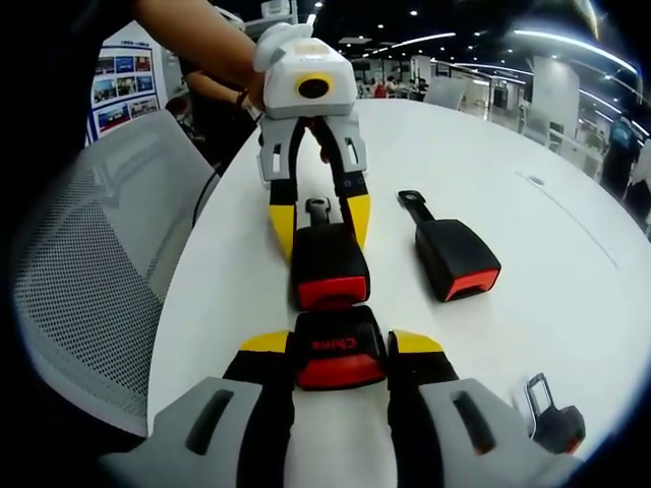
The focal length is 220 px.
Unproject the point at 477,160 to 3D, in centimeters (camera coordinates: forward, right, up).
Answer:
(36.6, 31.6, 17.0)

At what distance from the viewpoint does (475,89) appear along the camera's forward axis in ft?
11.420

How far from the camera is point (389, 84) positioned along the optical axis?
13.191 feet

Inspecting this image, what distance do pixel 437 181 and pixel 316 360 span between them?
300 millimetres

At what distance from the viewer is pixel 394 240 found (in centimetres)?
20.3

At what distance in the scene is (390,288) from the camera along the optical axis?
162 millimetres

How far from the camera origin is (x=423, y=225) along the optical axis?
183mm

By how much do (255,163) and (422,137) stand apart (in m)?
0.422

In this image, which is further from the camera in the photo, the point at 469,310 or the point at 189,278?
the point at 189,278

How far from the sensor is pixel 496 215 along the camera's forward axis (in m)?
0.218

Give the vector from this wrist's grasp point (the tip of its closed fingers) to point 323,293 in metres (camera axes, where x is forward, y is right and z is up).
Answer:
(0.011, -0.009, 0.026)

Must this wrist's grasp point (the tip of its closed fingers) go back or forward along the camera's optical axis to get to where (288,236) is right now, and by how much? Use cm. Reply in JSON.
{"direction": "forward", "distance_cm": 5.0}

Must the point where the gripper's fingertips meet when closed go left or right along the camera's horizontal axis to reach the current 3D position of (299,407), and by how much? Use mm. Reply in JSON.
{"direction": "left", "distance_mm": 23}

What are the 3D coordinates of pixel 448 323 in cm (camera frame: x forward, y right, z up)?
(13.0, 8.4, -6.2)

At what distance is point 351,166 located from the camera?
18.3 cm

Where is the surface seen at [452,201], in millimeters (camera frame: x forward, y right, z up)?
(247, 157, 48)

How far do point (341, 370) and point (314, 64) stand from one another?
183 mm

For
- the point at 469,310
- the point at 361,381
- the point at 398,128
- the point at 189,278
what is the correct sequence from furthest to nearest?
the point at 398,128 > the point at 189,278 > the point at 469,310 > the point at 361,381

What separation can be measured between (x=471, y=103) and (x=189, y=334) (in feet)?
20.359

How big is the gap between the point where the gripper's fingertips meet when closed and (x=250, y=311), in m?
0.075

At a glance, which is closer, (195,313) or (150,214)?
(195,313)

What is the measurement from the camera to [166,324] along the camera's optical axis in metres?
0.143

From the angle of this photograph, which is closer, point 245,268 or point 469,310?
point 469,310

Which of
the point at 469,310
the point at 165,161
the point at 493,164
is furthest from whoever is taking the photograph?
the point at 493,164

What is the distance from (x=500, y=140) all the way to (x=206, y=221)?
2.906 feet

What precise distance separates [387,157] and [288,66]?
30.3 centimetres

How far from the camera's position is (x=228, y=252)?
0.213 meters
